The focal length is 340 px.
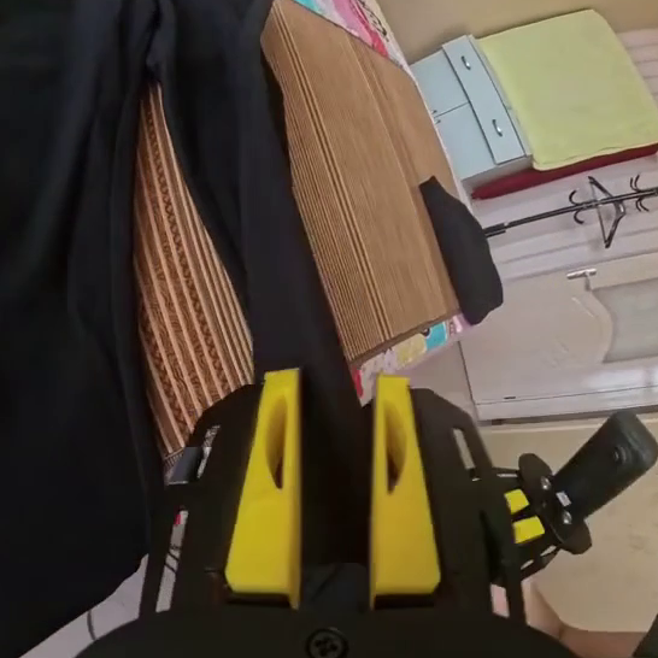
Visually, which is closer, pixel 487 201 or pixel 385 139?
pixel 385 139

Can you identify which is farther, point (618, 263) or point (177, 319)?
point (618, 263)

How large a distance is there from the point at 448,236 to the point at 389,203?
246 millimetres

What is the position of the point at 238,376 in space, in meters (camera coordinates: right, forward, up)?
(-0.091, 0.328, -0.046)

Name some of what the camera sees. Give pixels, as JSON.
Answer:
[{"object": "striped bamboo mat", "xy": [350, 153]}]

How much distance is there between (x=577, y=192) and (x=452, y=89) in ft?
3.43

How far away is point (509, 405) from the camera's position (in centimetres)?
254.0

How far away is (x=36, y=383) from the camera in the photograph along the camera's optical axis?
7.65 inches

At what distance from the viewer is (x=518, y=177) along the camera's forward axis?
194.0cm

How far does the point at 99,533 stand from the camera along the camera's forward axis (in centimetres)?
20.1

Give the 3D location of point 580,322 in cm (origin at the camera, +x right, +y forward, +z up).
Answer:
(180.6, 206.0, 10.8)

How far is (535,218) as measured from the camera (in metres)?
2.03

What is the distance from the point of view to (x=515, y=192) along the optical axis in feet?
7.07

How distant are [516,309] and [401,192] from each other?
204.9 cm

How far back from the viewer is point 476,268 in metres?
0.88

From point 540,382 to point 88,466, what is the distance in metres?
2.85

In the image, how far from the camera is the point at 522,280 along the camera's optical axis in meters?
2.28

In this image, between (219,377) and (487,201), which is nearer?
(219,377)
